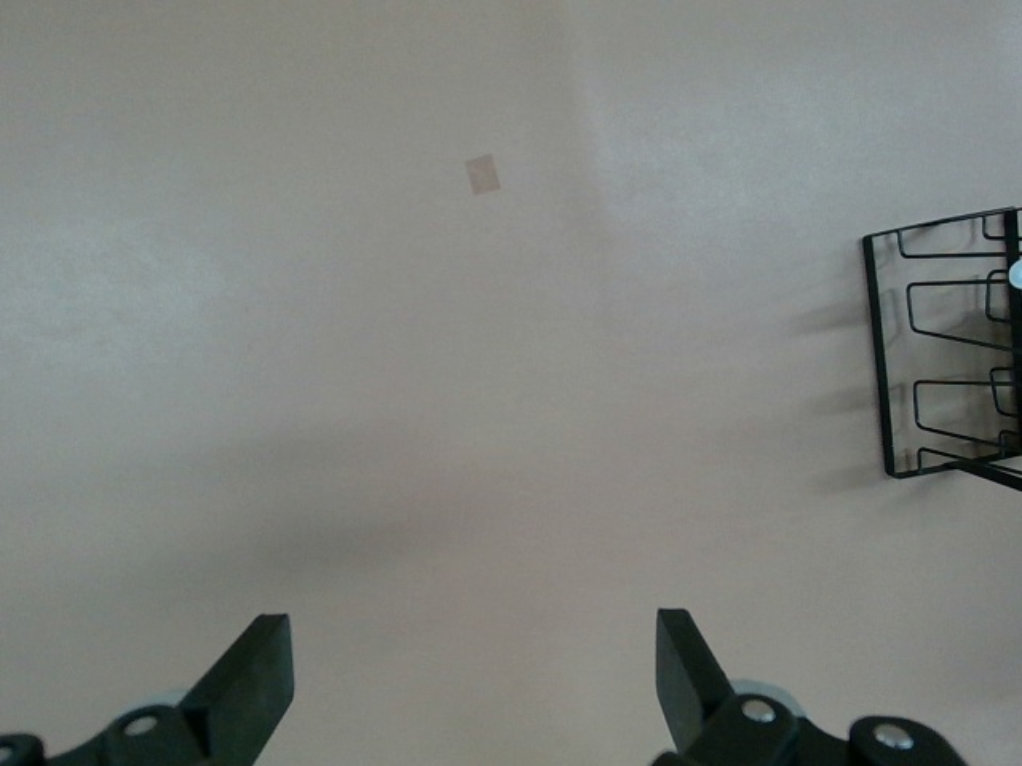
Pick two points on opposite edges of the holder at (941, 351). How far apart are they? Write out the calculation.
Physical size: about 23.0 cm
Opposite edges: (942, 219), (942, 471)
Size in the image = 471 - 219 = 252 px
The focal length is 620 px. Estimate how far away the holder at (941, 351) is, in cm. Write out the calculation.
Distance from the camera = focal length * physical size / size in the image = 620 * 23.0 / 252 = 56.6 cm
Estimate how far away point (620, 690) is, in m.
0.599
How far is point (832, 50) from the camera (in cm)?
52.0
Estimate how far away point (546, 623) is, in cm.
58.7
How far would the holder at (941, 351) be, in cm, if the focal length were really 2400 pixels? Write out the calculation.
Distance from the camera = focal length * physical size / size in the image = 2400 * 23.0 / 252 = 219.0 cm
